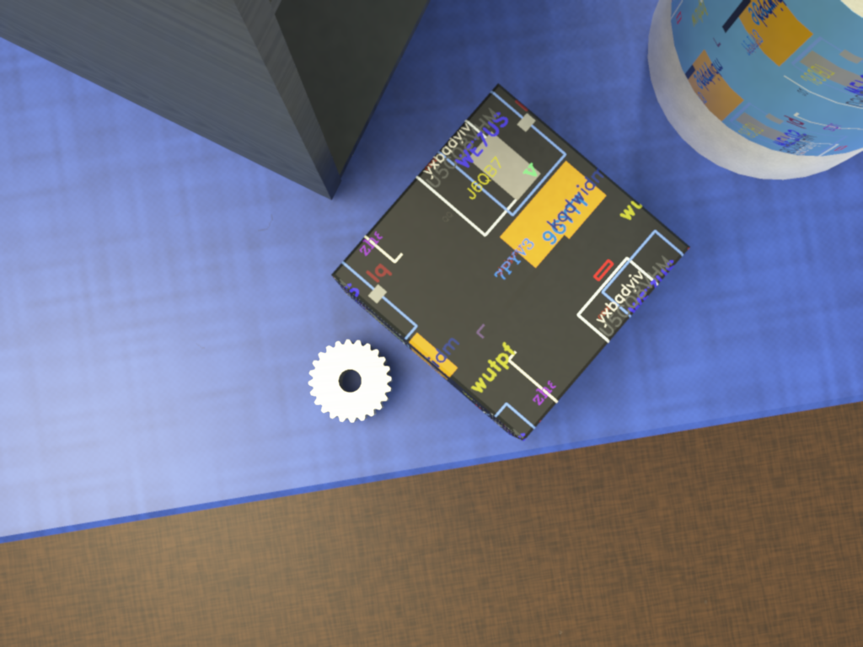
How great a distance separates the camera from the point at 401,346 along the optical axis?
407mm

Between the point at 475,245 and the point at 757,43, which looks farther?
the point at 475,245

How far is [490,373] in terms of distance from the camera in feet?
1.13

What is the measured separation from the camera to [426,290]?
1.129 ft

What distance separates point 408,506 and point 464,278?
2.849ft

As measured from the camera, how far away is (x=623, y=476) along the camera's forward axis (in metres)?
1.20

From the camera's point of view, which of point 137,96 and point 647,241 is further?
point 137,96

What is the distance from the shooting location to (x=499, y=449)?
1.329 feet

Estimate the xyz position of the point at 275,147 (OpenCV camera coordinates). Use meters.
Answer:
(-0.039, -0.044, 0.350)

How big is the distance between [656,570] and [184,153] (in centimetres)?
86.8

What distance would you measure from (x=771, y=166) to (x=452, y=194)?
0.332 feet

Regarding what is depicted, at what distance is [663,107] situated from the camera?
0.41 metres

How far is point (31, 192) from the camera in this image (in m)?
0.41

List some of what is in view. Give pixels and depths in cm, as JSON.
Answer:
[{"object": "gear", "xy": [335, 372], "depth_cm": 38.7}]

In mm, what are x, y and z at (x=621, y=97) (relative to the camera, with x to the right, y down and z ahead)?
(56, -67, 411)

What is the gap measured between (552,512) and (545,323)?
87.0 cm

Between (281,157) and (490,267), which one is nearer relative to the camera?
(490,267)

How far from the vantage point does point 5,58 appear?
16.19 inches
